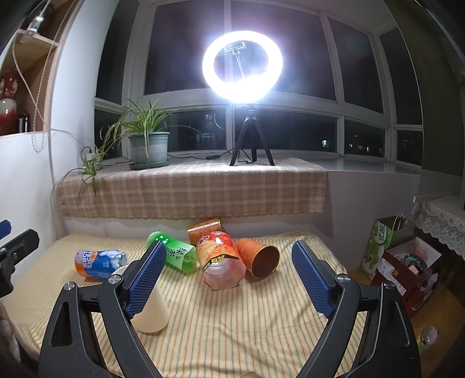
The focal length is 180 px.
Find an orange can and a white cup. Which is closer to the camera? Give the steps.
Orange can: pixel (205, 227), depth: about 42.4 cm
White cup: pixel (154, 318), depth: about 18.4 cm
Comparison: 18.4 < 42.4
Answer: white cup
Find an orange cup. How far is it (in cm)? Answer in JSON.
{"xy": [264, 260], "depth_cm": 34.7}
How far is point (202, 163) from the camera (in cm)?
55.2
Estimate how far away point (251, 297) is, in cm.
27.2
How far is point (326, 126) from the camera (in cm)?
115.5
